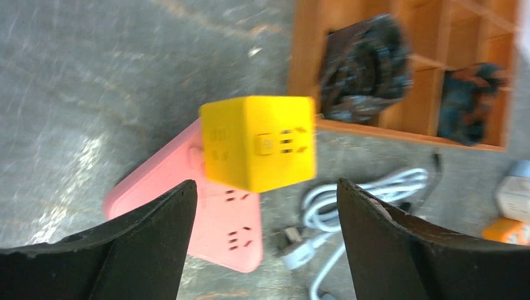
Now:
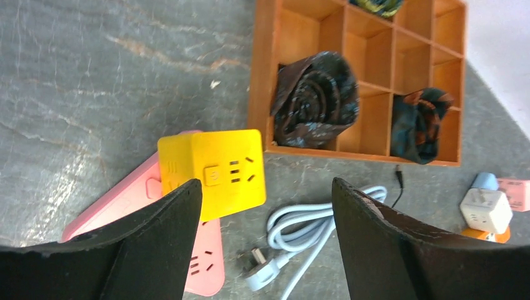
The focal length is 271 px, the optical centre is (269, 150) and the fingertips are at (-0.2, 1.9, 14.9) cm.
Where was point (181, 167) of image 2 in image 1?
[230, 134]
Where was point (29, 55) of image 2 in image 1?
[67, 10]
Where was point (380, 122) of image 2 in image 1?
[424, 100]
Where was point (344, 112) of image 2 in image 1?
[392, 86]
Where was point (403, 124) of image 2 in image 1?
[452, 101]
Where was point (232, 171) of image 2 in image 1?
[285, 141]
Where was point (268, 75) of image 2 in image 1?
[314, 43]
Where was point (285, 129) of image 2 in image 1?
[332, 100]
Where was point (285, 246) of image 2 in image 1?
[321, 226]
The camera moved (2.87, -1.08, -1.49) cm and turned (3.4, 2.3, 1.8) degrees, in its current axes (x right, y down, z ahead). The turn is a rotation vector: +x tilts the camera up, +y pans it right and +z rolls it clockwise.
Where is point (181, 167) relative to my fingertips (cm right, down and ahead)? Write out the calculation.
Same point in image 1: (230, 134)
Lens distortion: small
Without the rotation = (230, 134) rotated by (-3.4, -2.3, -1.8) degrees = (219, 151)
Parallax in x = 219 - 181 = 38 px
Pixels from centre = 219 - 269 = -50 px
Depth = (focal length × move right - pixels from centre × move ahead) / parallax = (271 × 2.87 - (-50) × (-1.49)) / 38 = (777.77 - 74.5) / 38 = 703.27 / 38 = 18.5 cm
Right of the camera = (x - centre x) × depth / focal length = (181 - 269) × 18.5 / 271 = -6.0 cm
Down from the camera = (y - centre y) × depth / focal length = (167 - 150) × 18.5 / 271 = 1.2 cm
From the fingertips = (right, down, depth) - fingertips = (-6.0, 1.2, 18.5) - (-0.2, 1.9, 14.9) = (-5.8, -0.7, 3.6) cm
If I closed now, would that point be between the fingertips? no
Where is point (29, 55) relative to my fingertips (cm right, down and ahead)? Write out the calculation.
Same point in image 1: (67, 10)
Lens distortion: small
Without the rotation = (67, 10) rotated by (-3.4, -2.3, -1.8) degrees = (51, 32)
Parallax in y = 32 - 55 = -23 px
Pixels from centre = 32 - 150 = -118 px
Depth = (focal length × move down - pixels from centre × move ahead) / parallax = (271 × (-1.08) - (-118) × (-1.49)) / (-23) = (-292.68 - 175.82) / (-23) = -468.5 / (-23) = 20.4 cm
Right of the camera ≈ -18.3 cm
Down from the camera ≈ -7.3 cm
From the fingertips = (right, down, depth) - fingertips = (-18.3, -7.3, 20.4) - (-0.2, 1.9, 14.9) = (-18.1, -9.2, 5.5) cm
If I closed now, would that point be between the fingertips? no
